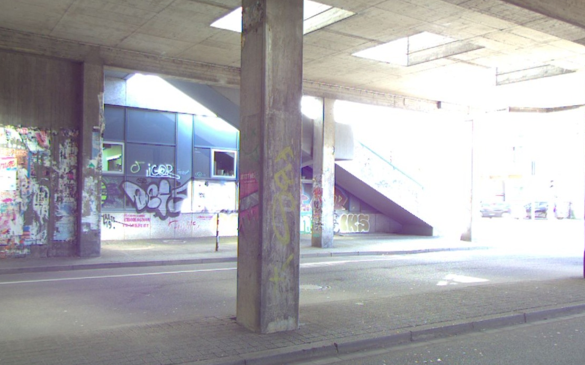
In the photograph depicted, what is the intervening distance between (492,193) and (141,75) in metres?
48.1

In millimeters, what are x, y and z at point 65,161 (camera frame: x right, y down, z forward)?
(-5316, -480, 11908)

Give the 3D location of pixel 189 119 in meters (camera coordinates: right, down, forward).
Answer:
(-3.48, -2.03, 17.45)

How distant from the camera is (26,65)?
11.5m

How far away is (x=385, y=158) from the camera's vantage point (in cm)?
2018

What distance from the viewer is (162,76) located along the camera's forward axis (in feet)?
50.5

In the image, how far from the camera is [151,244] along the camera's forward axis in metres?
14.3

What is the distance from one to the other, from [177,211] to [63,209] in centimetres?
555

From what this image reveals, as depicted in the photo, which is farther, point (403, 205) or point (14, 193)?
point (403, 205)

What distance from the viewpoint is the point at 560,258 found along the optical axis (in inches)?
523

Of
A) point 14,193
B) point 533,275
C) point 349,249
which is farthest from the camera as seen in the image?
point 349,249

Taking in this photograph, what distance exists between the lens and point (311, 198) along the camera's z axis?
16.3 meters

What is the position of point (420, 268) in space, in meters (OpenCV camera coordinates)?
(2.65, 1.73, 11.00)

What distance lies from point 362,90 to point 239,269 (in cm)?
1251

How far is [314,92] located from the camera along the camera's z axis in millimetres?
16008

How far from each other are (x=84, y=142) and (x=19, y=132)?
4.55 ft

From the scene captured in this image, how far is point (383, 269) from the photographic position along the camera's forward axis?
10832mm

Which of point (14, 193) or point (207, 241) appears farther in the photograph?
point (207, 241)

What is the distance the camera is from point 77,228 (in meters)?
11.9

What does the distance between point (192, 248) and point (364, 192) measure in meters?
9.01

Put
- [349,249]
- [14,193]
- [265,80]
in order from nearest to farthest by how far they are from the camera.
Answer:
1. [265,80]
2. [14,193]
3. [349,249]

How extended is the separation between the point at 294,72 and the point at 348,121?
12.2 metres

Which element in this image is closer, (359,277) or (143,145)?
(359,277)
